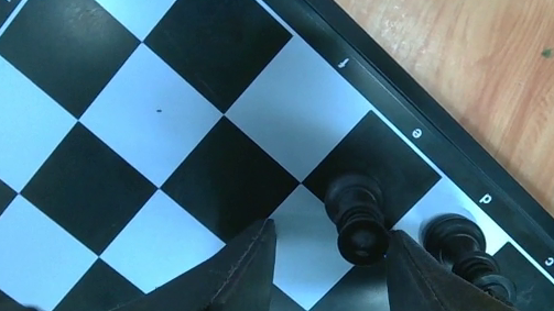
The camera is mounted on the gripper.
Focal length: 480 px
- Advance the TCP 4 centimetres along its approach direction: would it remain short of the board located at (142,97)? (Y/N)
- N
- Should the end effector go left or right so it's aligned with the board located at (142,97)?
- left
